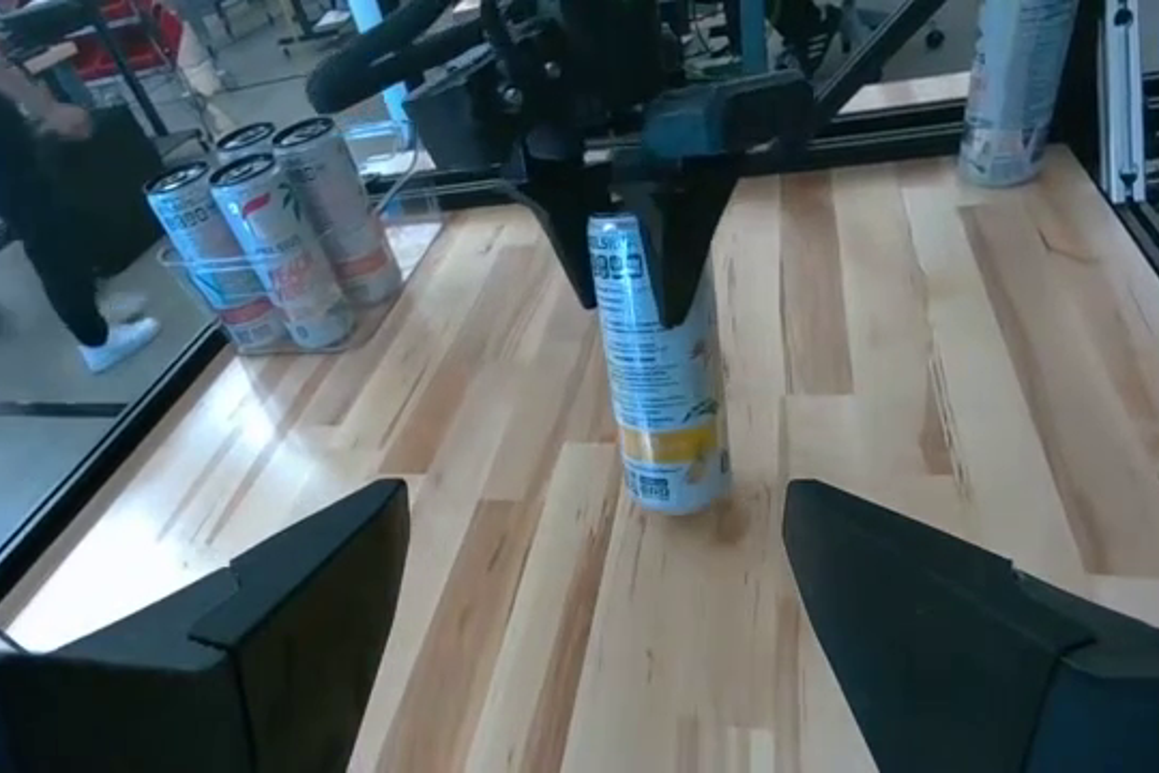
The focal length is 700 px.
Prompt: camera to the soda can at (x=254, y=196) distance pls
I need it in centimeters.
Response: 52

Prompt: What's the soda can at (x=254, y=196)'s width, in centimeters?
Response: 5

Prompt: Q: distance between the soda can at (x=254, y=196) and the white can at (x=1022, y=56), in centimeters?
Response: 57

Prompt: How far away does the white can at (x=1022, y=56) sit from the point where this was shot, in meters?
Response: 0.49

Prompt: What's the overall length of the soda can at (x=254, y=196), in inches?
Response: 6

